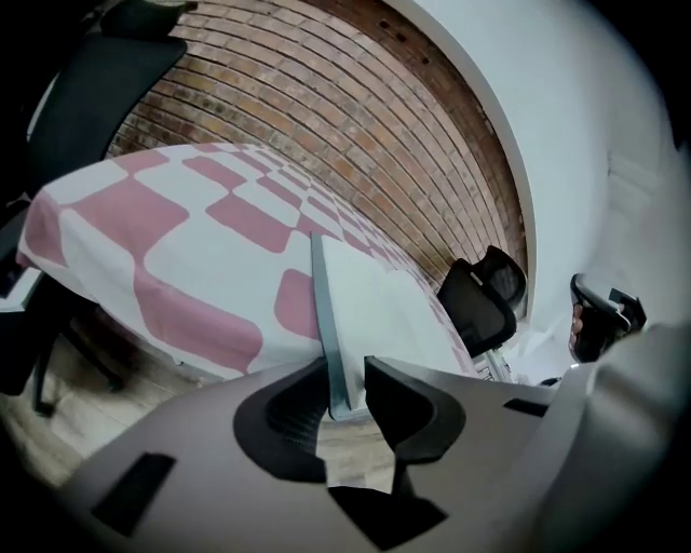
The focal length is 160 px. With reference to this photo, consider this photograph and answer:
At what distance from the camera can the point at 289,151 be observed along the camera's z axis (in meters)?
0.464

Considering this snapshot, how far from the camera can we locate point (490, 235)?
0.752 m

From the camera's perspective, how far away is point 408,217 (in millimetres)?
664

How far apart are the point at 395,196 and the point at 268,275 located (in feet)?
2.098

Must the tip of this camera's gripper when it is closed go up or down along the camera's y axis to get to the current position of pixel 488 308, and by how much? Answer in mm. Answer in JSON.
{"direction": "down", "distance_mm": 70}

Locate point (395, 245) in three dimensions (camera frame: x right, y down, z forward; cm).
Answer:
(22.6, -14.3, 70.0)

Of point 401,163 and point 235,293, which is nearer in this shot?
point 235,293

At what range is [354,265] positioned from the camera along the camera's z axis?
0.696 ft

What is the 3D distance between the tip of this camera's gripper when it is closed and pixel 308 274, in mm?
84

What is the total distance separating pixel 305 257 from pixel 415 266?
0.652 m

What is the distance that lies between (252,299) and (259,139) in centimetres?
62.7

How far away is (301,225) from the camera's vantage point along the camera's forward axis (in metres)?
0.216

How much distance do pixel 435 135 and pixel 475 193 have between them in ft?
1.121

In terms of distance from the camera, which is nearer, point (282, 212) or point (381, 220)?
point (282, 212)

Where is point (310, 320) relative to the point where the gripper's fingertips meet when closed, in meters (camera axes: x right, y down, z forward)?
(-0.034, -0.021, 0.010)

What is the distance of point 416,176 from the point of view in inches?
21.75

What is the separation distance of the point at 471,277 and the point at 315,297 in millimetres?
782

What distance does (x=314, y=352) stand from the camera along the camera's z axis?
0.378 feet

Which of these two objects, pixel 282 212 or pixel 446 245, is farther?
pixel 446 245

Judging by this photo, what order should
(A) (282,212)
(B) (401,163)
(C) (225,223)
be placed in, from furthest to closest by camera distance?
(B) (401,163)
(A) (282,212)
(C) (225,223)

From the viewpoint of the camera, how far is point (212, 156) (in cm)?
17.5

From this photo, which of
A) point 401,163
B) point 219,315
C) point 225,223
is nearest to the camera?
point 219,315

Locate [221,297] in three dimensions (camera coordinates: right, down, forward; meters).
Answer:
(-0.073, 0.012, 0.084)

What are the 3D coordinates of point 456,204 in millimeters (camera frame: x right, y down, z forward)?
(514, -339, 632)

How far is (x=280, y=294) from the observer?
4.61 inches

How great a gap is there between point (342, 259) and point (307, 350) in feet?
0.408

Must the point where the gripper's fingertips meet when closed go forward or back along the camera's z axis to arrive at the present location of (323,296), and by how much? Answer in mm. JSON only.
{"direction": "forward", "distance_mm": 32}
